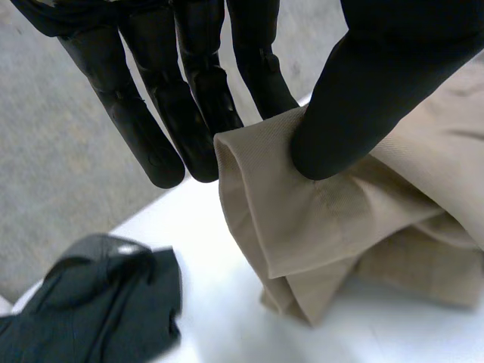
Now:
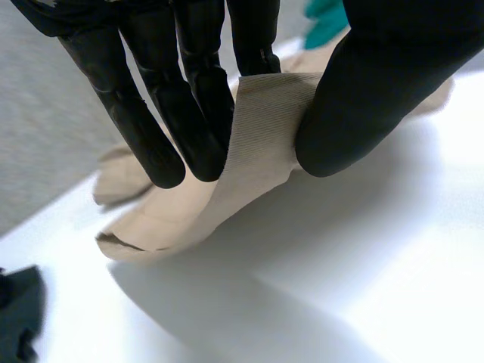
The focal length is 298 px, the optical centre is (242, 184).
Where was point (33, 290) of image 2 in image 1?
[173, 270]
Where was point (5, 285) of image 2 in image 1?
[151, 261]
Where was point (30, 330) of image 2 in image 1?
[175, 310]
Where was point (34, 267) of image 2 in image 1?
[172, 249]
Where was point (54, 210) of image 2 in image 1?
[179, 193]
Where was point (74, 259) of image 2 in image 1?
[202, 246]
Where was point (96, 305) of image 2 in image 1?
[226, 298]
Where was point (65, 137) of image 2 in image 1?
hidden
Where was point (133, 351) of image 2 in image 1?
[264, 354]
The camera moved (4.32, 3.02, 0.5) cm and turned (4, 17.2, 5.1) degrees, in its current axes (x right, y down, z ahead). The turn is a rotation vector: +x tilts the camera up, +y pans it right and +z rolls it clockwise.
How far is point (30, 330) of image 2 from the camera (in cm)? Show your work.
Match in image 1: (175, 310)
Lens distortion: small
Corrected for the turn = (175, 310) rotated by (-4, -17.2, -5.1) degrees = (82, 363)
Disparity in x = 82 − 30 = 52 px
Pixels from centre = 82 − 242 = -160 px
Depth = (focal length × move right − pixels from centre × move ahead) ÷ disparity = (298 × 4.32 − (-160) × 0.5) ÷ 52 = (1287.36 − (-80)) ÷ 52 = 1367.36 ÷ 52 = 26.3 cm
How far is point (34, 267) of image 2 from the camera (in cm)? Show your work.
Match in image 1: (172, 249)
Lens distortion: small
Corrected for the turn = (172, 249) rotated by (-4, -17.2, -5.1) degrees = (73, 292)
Disparity in x = 73 − 34 = 39 px
Pixels from centre = 73 − 242 = -169 px
Depth = (focal length × move right − pixels from centre × move ahead) ÷ disparity = (298 × 4.32 − (-169) × 0.5) ÷ 39 = (1287.36 − (-84.5)) ÷ 39 = 1371.86 ÷ 39 = 35.2 cm
